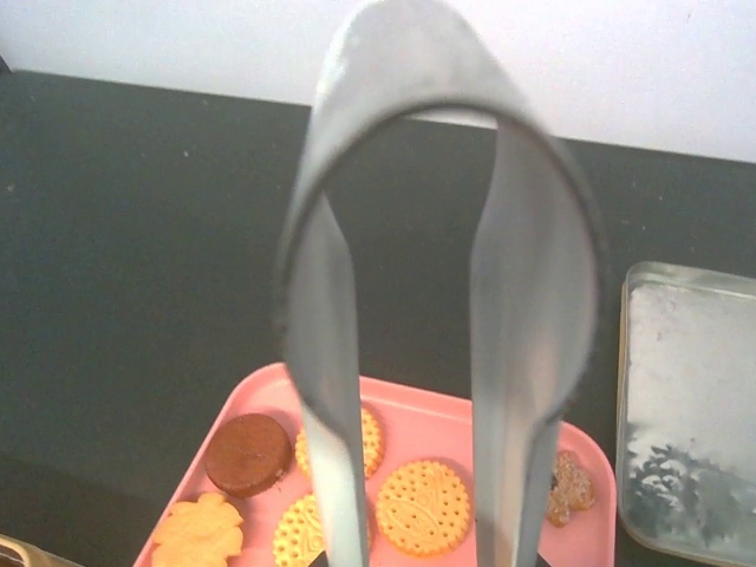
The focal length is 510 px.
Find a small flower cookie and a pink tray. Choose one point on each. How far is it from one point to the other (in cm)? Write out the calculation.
Small flower cookie: pixel (571, 496), depth ≈ 25.9 cm
Pink tray: pixel (414, 410), depth ≈ 30.2 cm
Gap across the image ≈ 8.7 cm
Depth gap = 30.2 - 25.9 = 4.3 cm
Total distance = sqrt(gap across the image^2 + depth gap^2) = sqrt(8.7^2 + 4.3^2) = 9.7 cm
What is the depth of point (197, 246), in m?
0.407
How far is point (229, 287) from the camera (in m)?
0.375
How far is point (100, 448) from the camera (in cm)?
29.6
